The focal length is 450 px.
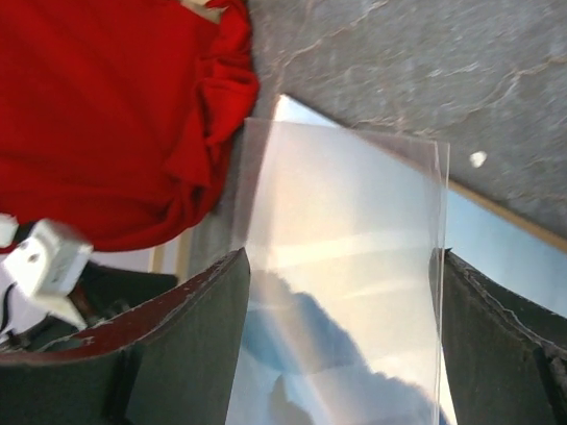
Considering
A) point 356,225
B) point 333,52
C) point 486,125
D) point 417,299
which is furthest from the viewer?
point 333,52

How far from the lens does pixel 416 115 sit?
21.2cm

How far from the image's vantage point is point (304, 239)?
11.99 inches

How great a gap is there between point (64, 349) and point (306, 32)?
29.6cm

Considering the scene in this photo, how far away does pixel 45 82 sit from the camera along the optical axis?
455mm

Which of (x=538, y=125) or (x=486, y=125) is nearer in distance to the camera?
(x=538, y=125)

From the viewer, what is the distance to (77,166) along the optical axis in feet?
1.474

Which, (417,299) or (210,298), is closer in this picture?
(210,298)

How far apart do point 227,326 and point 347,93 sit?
0.187 meters

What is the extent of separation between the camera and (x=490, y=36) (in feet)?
0.571

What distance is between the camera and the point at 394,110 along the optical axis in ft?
0.749

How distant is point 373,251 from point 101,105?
352 mm

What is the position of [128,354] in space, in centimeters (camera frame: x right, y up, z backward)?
(-2.3, -2.1, -7.2)

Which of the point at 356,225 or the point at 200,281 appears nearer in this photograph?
the point at 200,281

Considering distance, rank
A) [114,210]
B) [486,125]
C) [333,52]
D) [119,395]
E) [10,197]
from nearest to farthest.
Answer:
[119,395] → [486,125] → [333,52] → [10,197] → [114,210]

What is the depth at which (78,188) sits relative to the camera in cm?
41.6

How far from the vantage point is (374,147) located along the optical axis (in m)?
0.241

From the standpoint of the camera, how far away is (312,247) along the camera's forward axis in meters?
0.295

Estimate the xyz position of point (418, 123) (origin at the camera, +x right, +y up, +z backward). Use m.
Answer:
(0.065, 0.043, -0.211)

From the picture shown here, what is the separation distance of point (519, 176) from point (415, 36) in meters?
0.097

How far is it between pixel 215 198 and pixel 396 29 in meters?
0.290

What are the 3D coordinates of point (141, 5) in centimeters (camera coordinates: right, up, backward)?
(-14.7, 21.8, -49.4)

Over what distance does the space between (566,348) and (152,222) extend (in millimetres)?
432
